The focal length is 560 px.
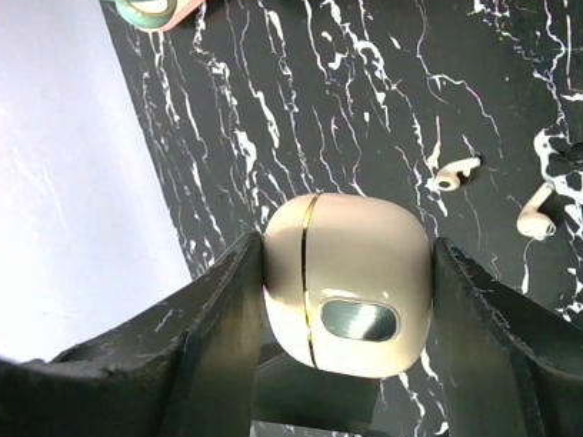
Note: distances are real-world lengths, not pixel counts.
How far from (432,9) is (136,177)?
52.9 cm

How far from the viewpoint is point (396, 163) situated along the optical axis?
0.38m

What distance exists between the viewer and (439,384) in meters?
0.40

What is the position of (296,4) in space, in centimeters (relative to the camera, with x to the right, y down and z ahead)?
(0.4, -16.3, 41.9)

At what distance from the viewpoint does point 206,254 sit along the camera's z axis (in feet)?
2.22

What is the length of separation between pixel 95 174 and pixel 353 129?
1.449ft

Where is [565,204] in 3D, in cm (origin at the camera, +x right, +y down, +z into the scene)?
(14.5, -0.7, 28.2)

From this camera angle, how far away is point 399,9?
0.34m

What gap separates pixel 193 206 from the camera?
0.67m

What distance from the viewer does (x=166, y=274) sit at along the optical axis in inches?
29.62

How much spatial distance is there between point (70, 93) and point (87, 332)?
300mm

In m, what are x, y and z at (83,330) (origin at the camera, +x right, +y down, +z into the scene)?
(-0.241, 0.130, 0.698)

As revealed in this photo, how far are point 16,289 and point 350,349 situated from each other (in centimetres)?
62.0

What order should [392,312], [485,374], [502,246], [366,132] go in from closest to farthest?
[485,374] < [392,312] < [502,246] < [366,132]

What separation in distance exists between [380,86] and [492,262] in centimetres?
13.7

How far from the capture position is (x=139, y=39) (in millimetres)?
671

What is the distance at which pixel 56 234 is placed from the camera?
70.3 cm

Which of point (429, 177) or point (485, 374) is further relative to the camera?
point (429, 177)

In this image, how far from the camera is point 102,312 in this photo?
710 mm

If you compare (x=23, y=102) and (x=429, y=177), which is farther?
(x=23, y=102)

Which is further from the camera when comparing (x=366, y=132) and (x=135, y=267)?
(x=135, y=267)

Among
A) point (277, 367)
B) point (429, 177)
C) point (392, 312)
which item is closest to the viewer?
point (392, 312)

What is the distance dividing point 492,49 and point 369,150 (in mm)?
126
